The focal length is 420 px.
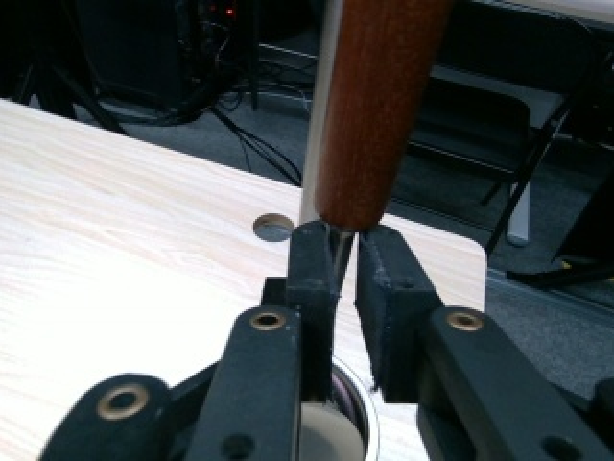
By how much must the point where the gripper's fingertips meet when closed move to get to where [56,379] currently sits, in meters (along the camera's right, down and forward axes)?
(-0.219, 0.118, 0.235)

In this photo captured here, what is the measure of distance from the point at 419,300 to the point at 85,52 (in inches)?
71.66

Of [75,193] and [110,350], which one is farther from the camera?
[75,193]

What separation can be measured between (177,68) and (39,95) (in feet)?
1.630

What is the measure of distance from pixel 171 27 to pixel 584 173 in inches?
68.28

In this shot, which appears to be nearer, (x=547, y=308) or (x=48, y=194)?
(x=48, y=194)

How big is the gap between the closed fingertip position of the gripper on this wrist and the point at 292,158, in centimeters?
155.6

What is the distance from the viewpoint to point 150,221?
489mm

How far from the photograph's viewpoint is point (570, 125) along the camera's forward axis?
6.150ft

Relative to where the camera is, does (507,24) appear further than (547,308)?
No

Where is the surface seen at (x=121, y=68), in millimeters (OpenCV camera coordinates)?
(-702, -615, 1572)

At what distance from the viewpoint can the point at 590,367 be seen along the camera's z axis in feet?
3.585

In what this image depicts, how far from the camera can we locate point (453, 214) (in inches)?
59.32

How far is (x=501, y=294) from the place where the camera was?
1.242m

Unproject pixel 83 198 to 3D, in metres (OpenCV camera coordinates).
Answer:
(-0.273, -0.039, 0.507)

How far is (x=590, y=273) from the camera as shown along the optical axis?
118.1 cm

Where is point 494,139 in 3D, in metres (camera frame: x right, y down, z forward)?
(0.488, -0.238, 1.085)

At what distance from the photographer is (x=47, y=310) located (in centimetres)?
39.3

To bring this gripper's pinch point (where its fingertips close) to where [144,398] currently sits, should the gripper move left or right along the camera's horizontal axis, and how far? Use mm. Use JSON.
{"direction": "left", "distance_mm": 31}

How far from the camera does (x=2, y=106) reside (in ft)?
2.088

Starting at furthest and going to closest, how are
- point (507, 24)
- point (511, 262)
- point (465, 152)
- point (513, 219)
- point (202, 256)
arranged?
point (513, 219) → point (511, 262) → point (465, 152) → point (507, 24) → point (202, 256)

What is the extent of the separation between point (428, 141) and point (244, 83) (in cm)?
119.7

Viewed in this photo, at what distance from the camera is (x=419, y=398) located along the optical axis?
0.257ft

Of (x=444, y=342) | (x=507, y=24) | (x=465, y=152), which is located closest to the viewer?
(x=444, y=342)

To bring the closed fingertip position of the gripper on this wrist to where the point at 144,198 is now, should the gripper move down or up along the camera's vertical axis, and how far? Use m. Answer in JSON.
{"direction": "up", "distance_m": 0.046}

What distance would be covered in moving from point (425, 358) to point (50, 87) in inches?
69.69

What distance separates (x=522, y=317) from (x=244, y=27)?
156.7 cm
